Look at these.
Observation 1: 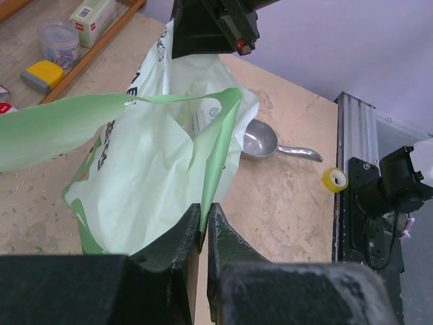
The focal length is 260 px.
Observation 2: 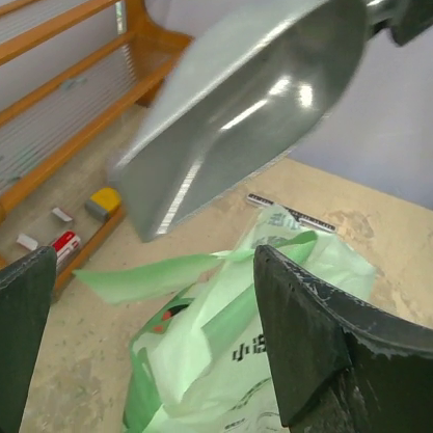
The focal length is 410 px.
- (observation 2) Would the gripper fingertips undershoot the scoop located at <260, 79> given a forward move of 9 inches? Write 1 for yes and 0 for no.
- 0
